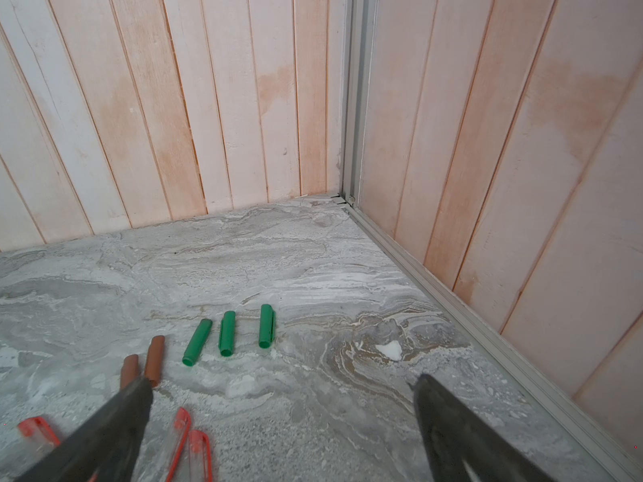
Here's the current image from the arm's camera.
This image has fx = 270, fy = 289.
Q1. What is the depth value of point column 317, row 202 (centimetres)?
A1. 48.0 cm

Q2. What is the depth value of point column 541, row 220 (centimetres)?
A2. 27.0 cm

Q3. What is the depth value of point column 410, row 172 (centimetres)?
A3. 40.9 cm

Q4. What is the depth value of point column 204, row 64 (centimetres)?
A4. 38.7 cm

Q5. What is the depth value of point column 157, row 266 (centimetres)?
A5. 32.8 cm

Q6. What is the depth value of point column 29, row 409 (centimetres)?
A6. 18.3 cm

